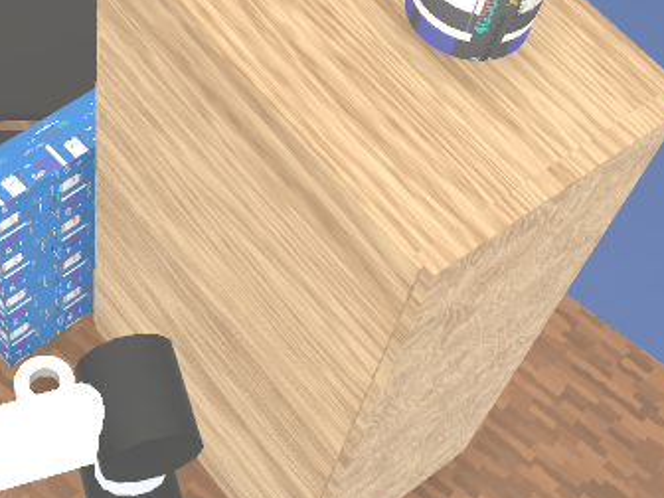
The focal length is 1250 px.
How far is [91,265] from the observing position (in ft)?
4.088

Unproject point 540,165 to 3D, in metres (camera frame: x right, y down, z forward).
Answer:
(0.130, -0.053, 0.788)

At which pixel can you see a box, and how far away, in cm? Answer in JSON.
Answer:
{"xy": [34, 230], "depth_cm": 110.6}

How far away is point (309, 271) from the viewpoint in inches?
33.34

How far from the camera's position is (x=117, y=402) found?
0.901m

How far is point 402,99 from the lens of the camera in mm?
798

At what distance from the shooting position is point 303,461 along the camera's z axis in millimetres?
1029

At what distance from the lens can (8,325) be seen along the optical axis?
47.30 inches

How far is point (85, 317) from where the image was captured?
4.327 feet

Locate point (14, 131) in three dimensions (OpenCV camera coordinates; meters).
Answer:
(-0.366, -0.136, 1.419)

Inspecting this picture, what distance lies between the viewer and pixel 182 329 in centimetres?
110.2
